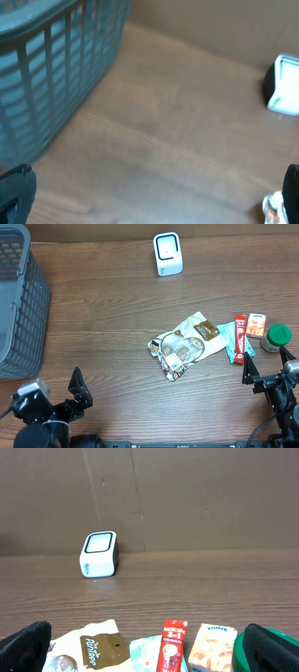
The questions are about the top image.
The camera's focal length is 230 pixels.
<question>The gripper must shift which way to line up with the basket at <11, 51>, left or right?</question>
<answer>In this image, the basket at <11, 51> sits on the gripper's left.</answer>
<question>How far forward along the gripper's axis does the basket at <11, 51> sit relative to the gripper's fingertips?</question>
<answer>The forward offset of the basket at <11, 51> from the gripper's fingertips along the gripper's axis is 117 mm.</answer>
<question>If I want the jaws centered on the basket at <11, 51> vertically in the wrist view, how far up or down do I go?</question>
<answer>The tool-frame vertical offset from the gripper line to the basket at <11, 51> comes out to 21 mm up.</answer>
